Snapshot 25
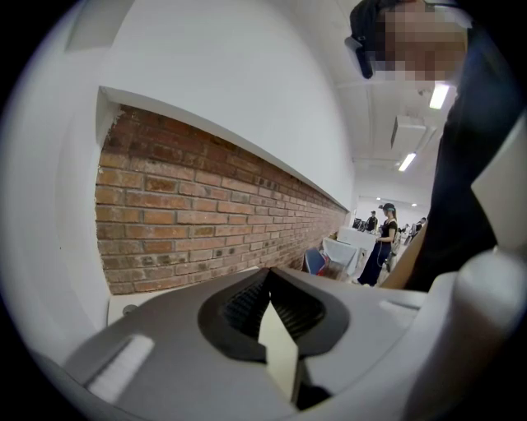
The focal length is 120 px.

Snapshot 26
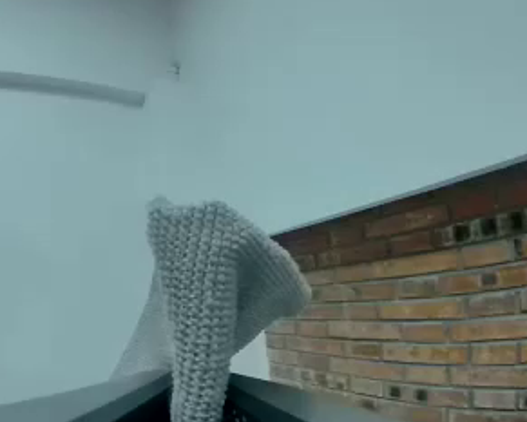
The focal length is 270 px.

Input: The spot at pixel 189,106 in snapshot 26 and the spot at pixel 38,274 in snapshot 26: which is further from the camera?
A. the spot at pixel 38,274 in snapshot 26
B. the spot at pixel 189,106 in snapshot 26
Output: B.
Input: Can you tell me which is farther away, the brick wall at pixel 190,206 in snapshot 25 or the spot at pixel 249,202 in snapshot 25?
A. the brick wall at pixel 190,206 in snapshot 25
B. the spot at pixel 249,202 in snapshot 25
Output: B.
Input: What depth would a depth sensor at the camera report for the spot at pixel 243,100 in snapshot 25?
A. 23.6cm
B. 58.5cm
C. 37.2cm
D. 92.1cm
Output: C.
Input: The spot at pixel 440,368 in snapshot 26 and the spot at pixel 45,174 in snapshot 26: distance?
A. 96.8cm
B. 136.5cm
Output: B.
